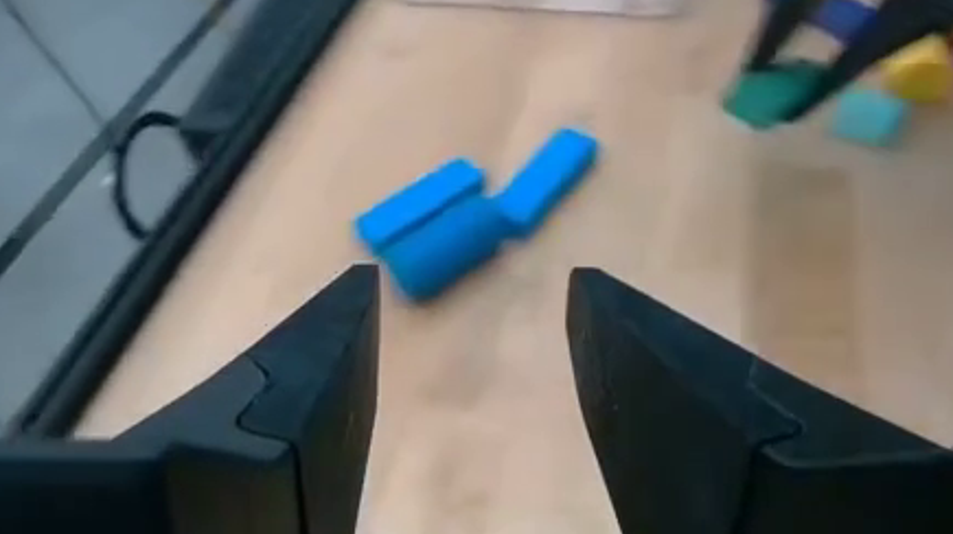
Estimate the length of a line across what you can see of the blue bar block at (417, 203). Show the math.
Physical span: about 7.8 cm
Edge pixels: (360, 238), (477, 169)
Span in pixels = sqrt((477 - 360)^2 + (238 - 169)^2) = 136 px
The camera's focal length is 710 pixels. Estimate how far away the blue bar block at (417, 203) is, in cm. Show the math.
Distance = focal length * physical span / span in pixels = 710 * 7.8 / 136 = 40.7 cm
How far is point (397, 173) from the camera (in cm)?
43.7
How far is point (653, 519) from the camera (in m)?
0.079
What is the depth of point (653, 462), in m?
0.079
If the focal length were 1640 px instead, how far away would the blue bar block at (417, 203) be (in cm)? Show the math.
Distance = focal length * physical span / span in pixels = 1640 * 7.8 / 136 = 94.1 cm
